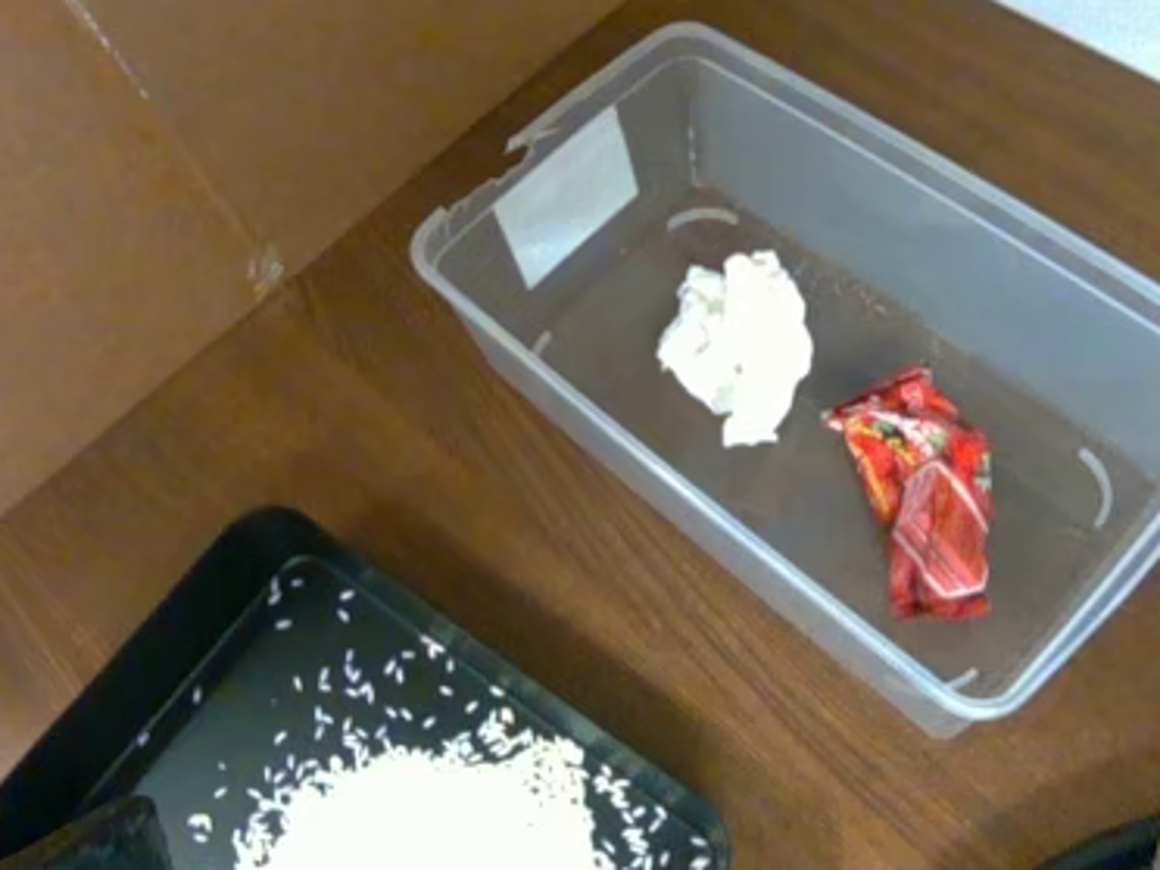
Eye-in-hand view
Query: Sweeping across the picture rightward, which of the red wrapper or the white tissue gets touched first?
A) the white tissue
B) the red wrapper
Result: A)
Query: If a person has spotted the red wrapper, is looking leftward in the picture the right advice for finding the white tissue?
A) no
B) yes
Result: B)
